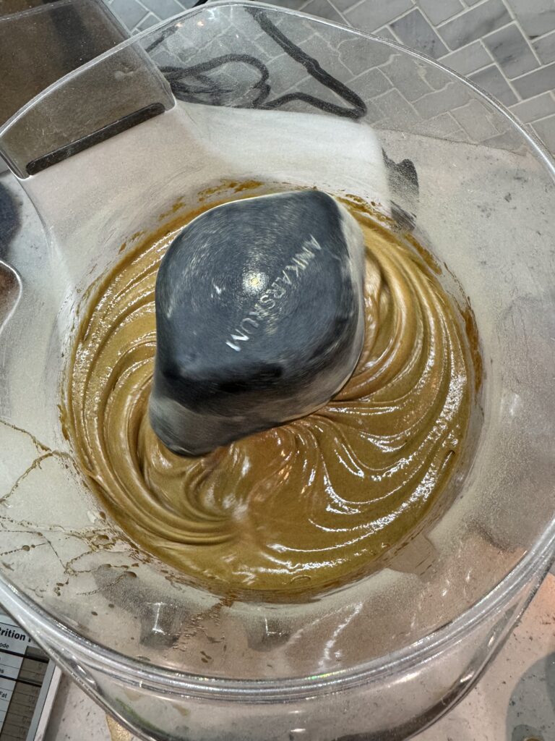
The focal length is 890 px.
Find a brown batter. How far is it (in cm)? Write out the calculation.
Position in the image: (294, 465)
Endpoints: (81, 459), (468, 415)
Span in pixels = √((468 - 81)² + (459 - 415)²) = 389 px
True span ≈ 21.4 cm
Depth = focal length · true span / span in pixels = 890 · 21.4 / 389 = 49.0 cm
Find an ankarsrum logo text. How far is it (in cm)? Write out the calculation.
Position in the image: (274, 294)
Endpoints: (230, 346), (316, 239)
Span in pixels = √((316 - 230)² + (346 - 239)²) = 137 px
True span ≈ 5.1 cm
Depth = focal length · true span / span in pixels = 890 · 5.1 / 137 = 33.1 cm
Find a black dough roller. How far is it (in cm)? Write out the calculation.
Position in the image: (256, 317)
Endpoints: (178, 453), (327, 195)
Span in pixels = √((327 - 178)² + (453 - 195)²) = 298 px
True span ≈ 11.3 cm
Depth = focal length · true span / span in pixels = 890 · 11.3 / 298 = 33.7 cm
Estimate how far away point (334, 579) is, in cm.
46.1
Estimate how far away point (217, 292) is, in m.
0.328
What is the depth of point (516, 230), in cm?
44.4
